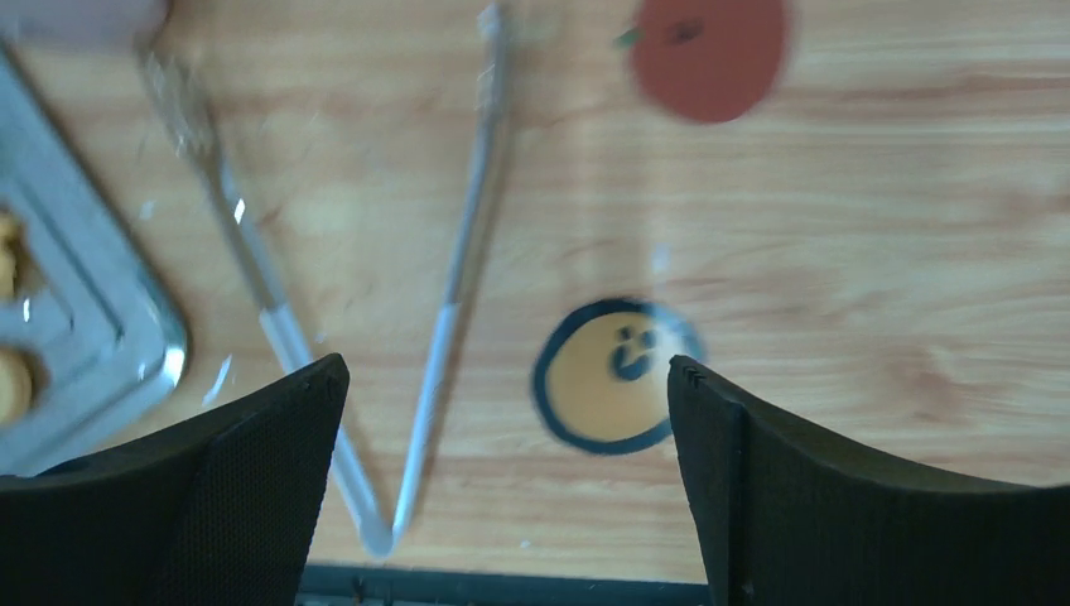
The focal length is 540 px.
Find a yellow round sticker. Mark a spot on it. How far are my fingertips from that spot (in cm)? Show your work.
Where the fingertips would meet: pixel (508, 371), depth ≈ 14.9 cm
Yellow round sticker: pixel (599, 373), depth ≈ 28.7 cm
Forward = object depth - fingertip depth = 28.7 - 14.9 = 13.8 cm
Right of the fingertips ≈ 4.3 cm
Down from the fingertips ≈ 1.9 cm
Distance = √(forward² + right² + down²) = √(13.8² + 4.3² + 1.9²) = 14.6 cm
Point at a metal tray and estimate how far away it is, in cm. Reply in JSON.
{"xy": [95, 325], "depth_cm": 32.2}
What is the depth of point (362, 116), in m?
0.288
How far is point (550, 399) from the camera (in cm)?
29.2
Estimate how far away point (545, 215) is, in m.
0.282
